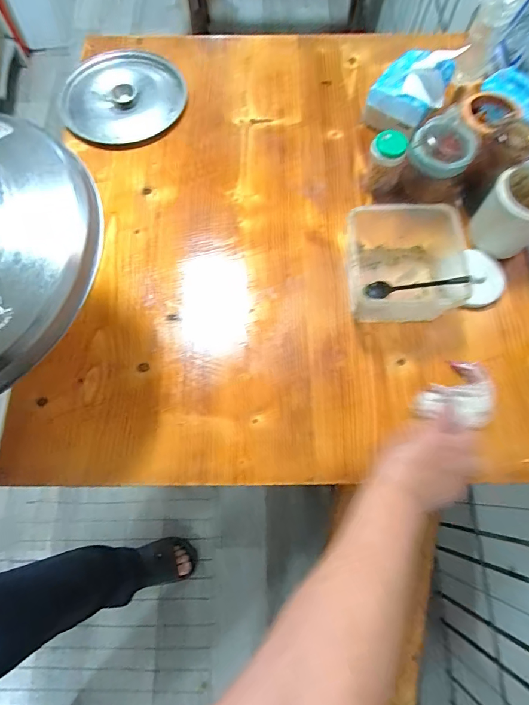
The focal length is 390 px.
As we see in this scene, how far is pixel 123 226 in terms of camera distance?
22.97 inches

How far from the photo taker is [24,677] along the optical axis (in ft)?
3.08

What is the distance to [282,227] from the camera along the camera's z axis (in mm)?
582

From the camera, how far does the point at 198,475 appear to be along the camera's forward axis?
18.34 inches

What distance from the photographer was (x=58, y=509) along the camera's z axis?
1074mm

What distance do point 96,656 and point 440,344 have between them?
3.659 feet

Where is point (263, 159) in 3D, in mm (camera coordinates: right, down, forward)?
(-1, -314, 631)

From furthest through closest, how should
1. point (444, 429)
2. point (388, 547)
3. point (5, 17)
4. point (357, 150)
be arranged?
point (5, 17)
point (357, 150)
point (444, 429)
point (388, 547)

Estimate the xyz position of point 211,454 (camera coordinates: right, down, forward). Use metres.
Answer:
(-0.066, 0.126, 0.473)

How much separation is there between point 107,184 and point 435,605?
1222mm

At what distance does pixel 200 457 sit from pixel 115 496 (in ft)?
2.51

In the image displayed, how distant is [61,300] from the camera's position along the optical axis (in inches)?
12.76

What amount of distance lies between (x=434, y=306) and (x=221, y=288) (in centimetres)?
28.0

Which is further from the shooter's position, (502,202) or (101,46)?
(101,46)

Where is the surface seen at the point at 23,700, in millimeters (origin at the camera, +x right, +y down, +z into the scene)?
(-585, 846, 926)

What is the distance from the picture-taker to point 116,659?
0.97 metres

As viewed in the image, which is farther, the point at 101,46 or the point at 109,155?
the point at 101,46

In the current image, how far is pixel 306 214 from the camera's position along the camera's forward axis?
593 millimetres

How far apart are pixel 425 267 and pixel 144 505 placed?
0.95 metres

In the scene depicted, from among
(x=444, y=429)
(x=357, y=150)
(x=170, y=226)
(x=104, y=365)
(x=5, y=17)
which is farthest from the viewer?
(x=5, y=17)

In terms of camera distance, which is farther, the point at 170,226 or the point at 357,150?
the point at 357,150

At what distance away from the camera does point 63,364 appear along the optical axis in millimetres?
505

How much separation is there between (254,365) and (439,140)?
0.41 meters
